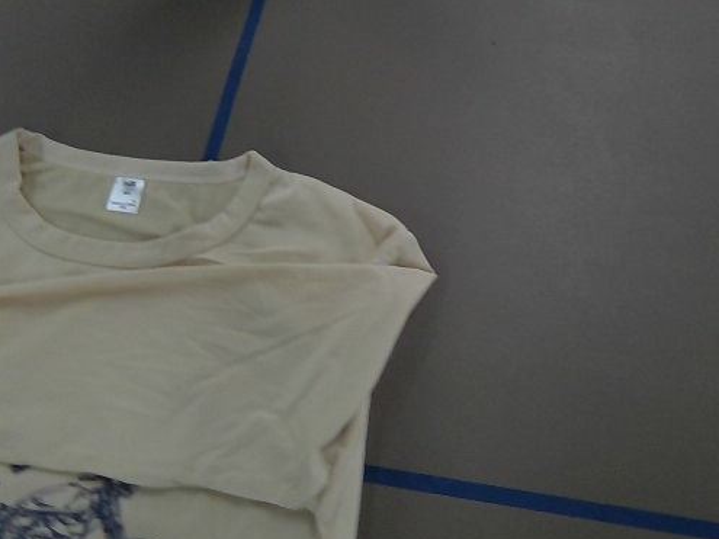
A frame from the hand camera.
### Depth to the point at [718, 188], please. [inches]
approx. 18 in

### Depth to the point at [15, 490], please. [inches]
approx. 16 in

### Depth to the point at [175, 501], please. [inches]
approx. 15 in

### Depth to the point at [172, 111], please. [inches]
approx. 19 in

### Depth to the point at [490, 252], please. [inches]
approx. 17 in

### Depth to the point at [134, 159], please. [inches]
approx. 19 in

